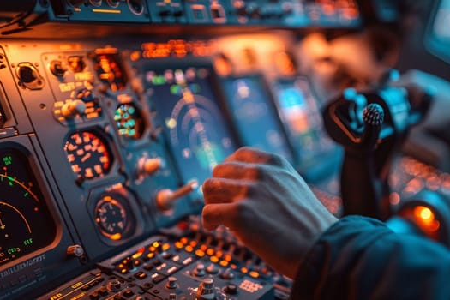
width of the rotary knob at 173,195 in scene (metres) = 0.022
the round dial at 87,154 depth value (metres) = 0.654
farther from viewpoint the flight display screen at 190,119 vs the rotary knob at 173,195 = flight display screen
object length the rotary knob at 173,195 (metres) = 0.060
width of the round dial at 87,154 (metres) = 0.061
